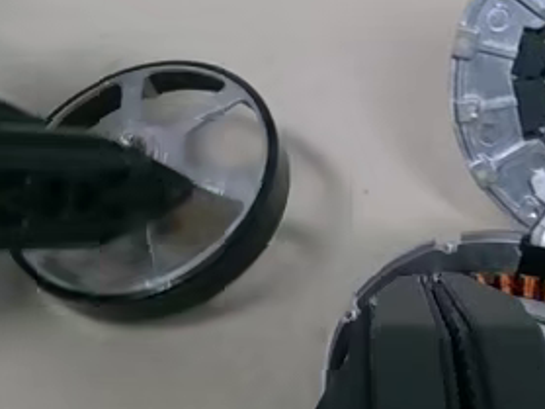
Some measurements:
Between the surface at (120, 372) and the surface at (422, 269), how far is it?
82 mm

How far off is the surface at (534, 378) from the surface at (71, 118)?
199 mm

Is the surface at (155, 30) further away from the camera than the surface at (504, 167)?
yes

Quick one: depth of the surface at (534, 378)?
68 mm

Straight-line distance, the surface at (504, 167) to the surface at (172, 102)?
105 mm

